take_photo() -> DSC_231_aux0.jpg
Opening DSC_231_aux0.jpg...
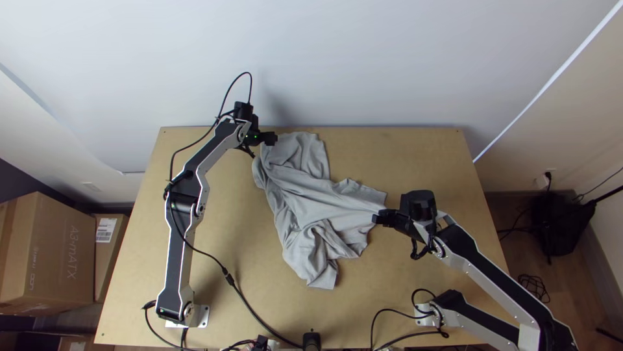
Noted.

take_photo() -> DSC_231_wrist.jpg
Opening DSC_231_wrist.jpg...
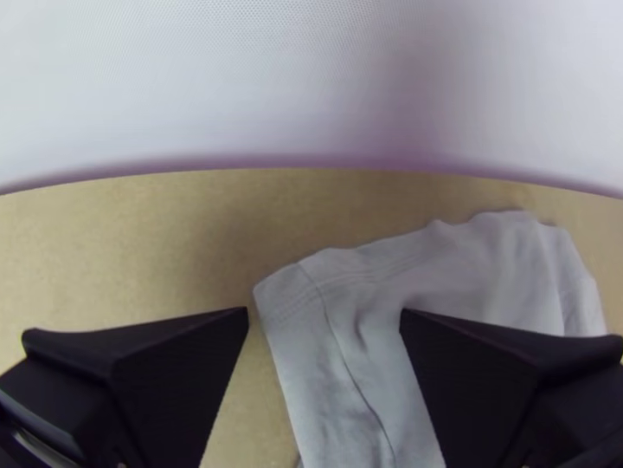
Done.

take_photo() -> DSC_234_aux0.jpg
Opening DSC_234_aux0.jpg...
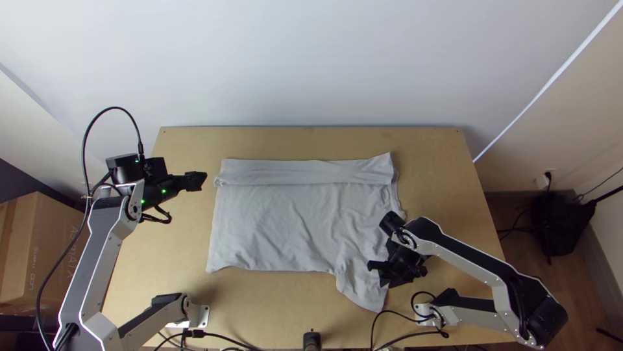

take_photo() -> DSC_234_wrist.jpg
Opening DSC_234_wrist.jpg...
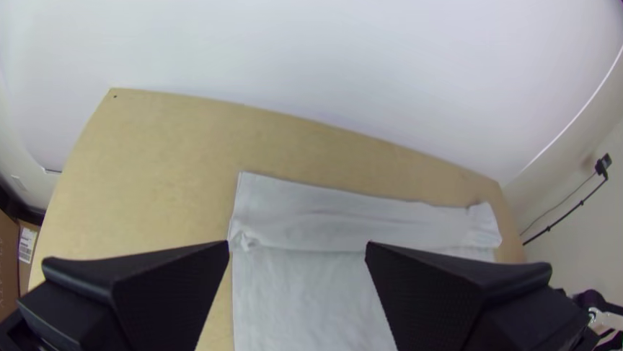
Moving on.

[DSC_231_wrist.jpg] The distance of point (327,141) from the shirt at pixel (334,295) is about 8.2 cm.
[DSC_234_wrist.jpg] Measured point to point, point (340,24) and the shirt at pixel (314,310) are 41.5 cm apart.
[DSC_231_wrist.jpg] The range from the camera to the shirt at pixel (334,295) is 12.3 cm.
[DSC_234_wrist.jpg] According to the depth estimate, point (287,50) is 37.5 cm from the camera.
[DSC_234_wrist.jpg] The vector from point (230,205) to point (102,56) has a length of 36.2 cm.
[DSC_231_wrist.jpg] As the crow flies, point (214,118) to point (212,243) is 5.8 cm.
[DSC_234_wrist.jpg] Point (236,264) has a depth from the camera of 27.4 cm.
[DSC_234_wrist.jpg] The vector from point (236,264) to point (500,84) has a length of 68.3 cm.
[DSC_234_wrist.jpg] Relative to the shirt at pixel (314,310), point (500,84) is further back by 18.3 cm.
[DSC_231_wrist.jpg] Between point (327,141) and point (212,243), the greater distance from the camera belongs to point (327,141).
